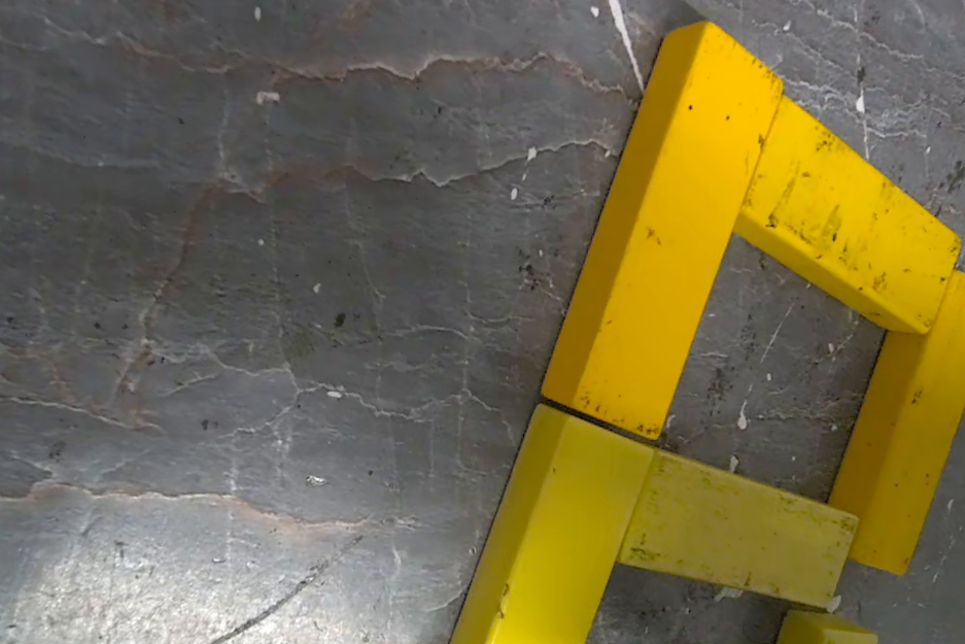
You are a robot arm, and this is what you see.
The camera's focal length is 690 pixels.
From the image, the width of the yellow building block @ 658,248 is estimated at 32 millimetres.
